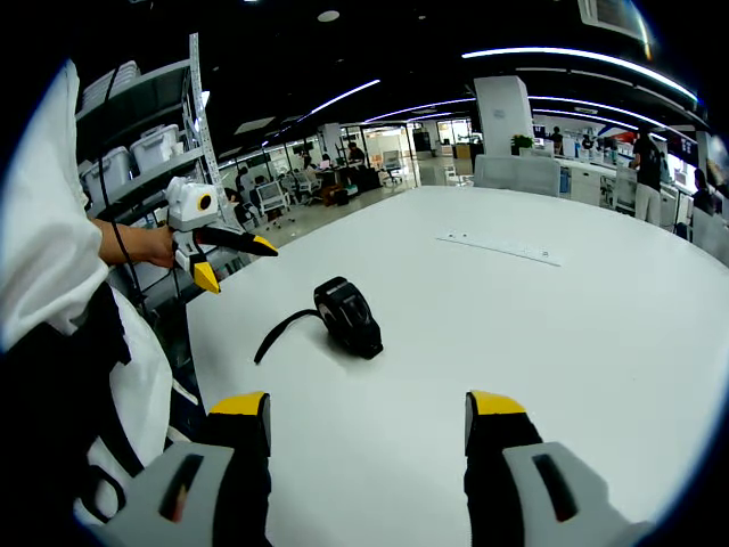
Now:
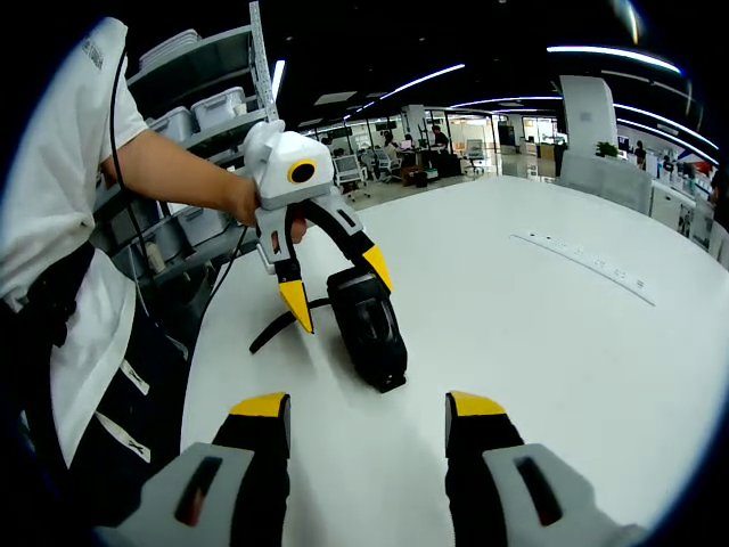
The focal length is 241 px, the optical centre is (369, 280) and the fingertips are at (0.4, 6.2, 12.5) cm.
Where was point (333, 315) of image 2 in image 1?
[318, 319]
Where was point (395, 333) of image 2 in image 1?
[370, 317]
